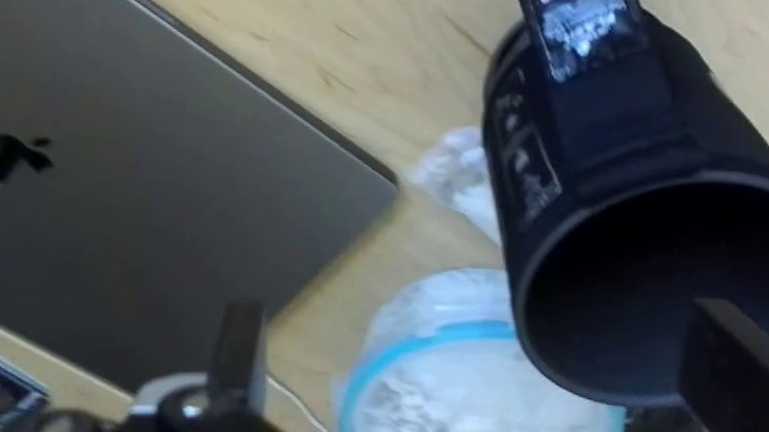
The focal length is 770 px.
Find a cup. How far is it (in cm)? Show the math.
Location: (593, 121)
Edges: (509, 276), (732, 101)
Apparent span = sqrt((732 - 509)**2 + (276 - 101)**2) = 283 px
Real span ~ 10.0 cm
Distance = focal length * real span / apparent span = 770 * 10.0 / 283 = 27.2 cm
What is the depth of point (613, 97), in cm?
25.7
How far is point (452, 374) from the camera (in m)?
0.425
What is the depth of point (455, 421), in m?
0.448
